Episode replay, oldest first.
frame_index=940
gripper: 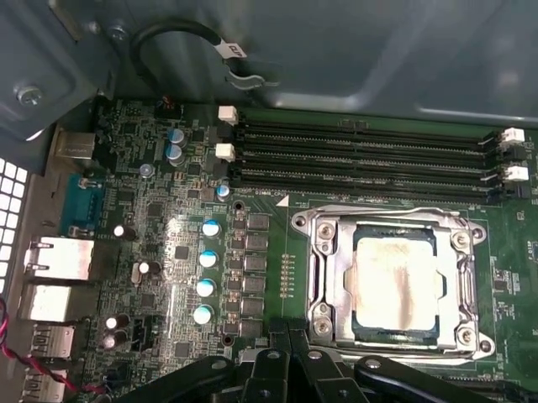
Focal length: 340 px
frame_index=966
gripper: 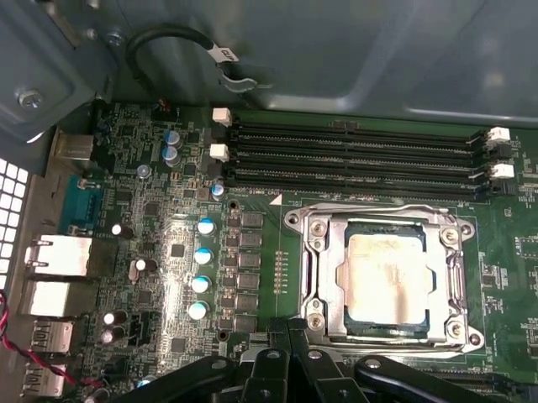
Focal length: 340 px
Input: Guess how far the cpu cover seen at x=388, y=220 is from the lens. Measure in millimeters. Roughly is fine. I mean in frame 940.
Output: That's 174 millimetres.
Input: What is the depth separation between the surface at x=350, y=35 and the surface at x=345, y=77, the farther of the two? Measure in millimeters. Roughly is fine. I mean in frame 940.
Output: 28 millimetres more distance.
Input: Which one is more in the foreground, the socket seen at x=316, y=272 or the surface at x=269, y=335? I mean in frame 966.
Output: Closer: the surface at x=269, y=335
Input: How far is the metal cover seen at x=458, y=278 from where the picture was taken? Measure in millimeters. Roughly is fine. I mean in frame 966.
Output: 169 millimetres.
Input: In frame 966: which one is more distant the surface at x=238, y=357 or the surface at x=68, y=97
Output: The surface at x=238, y=357 is further away.
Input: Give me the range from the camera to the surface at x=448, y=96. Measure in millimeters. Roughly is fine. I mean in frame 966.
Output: Around 172 millimetres.
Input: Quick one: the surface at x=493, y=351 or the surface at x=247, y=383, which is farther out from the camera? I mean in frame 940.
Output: The more distant is the surface at x=493, y=351.
